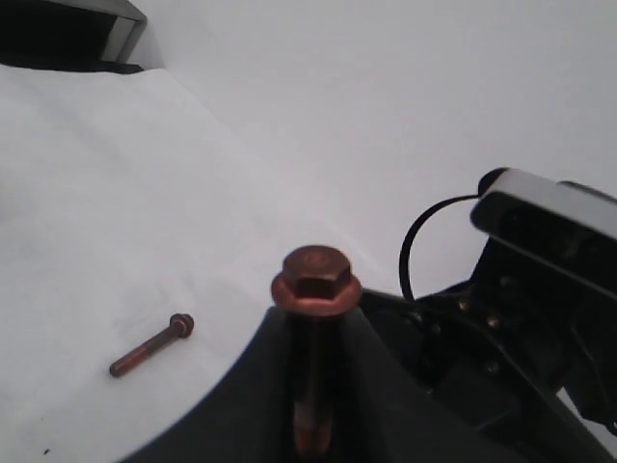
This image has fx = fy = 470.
depth at the surface at (53, 138):
444 millimetres
the surface at (322, 346) camera range:
98 millimetres
Distance (the spare bolt seen at (150, 345), the surface at (322, 346)):
268 millimetres
measured depth of the spare bolt seen at (150, 345):
332 millimetres
lens-to-surface at (266, 159) distance:
712 millimetres
3D dist the surface at (266, 159) to the surface at (53, 138):
319 millimetres
